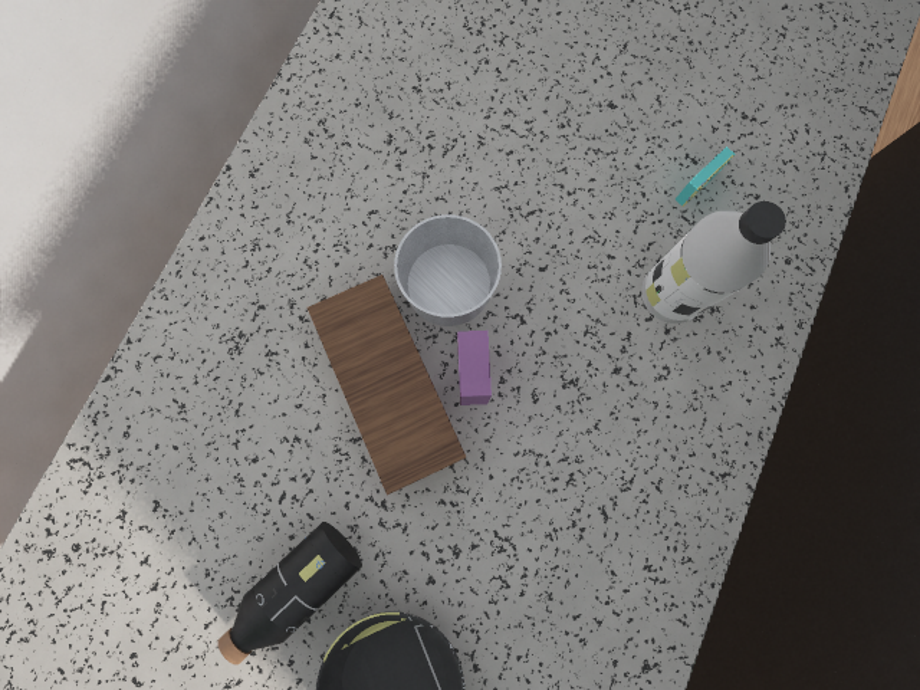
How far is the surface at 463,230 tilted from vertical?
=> roughly 5 deg
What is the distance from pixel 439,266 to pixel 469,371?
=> roughly 15.4 centimeters
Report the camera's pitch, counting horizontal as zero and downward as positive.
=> roughly 79 deg
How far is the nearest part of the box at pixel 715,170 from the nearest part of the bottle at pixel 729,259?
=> roughly 6.7 centimeters
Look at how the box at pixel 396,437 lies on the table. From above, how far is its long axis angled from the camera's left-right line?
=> roughly 65 deg
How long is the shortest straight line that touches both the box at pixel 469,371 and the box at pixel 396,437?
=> roughly 1.7 centimeters
